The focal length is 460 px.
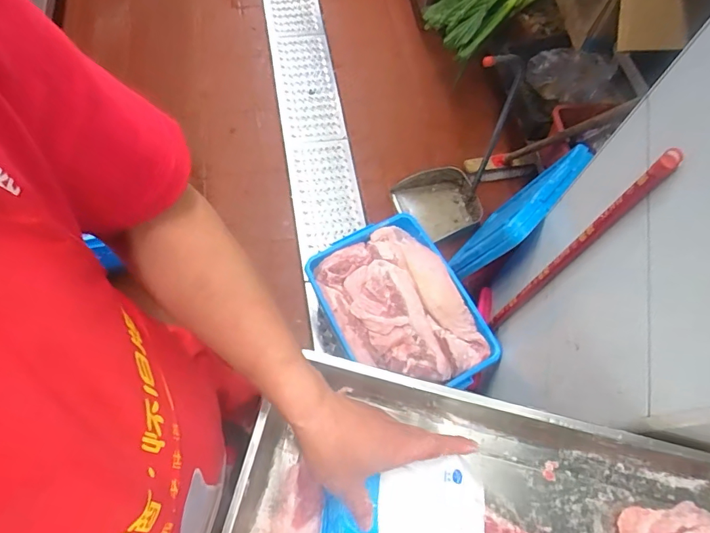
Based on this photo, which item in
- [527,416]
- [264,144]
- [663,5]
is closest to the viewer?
[527,416]

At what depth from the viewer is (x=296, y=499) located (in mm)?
475

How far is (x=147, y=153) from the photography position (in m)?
0.31

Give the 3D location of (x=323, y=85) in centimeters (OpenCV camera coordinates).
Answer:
(-13.3, -74.7, 192.2)

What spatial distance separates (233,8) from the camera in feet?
7.00

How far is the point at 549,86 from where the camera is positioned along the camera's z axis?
1.68 meters

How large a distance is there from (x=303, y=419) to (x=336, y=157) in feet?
4.89

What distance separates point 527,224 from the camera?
114.1cm

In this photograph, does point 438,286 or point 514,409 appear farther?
point 438,286

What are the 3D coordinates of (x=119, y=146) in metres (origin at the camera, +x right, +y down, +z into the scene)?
(-0.150, -0.076, 0.291)

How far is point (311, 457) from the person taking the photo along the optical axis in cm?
38.8

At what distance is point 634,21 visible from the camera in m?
1.11

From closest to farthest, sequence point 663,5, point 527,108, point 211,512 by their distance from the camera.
point 211,512 < point 663,5 < point 527,108

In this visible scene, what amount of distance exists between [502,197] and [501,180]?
7.4cm

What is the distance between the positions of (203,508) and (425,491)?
0.664 feet

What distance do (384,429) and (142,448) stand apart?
205 mm

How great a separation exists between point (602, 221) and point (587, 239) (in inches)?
2.12

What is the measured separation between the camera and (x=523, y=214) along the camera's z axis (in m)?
1.16

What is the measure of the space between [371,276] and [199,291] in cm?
86.5

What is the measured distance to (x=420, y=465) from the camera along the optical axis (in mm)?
429

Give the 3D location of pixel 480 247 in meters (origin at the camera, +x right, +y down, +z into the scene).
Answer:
(0.344, -0.052, 1.282)

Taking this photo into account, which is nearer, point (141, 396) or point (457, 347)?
point (141, 396)
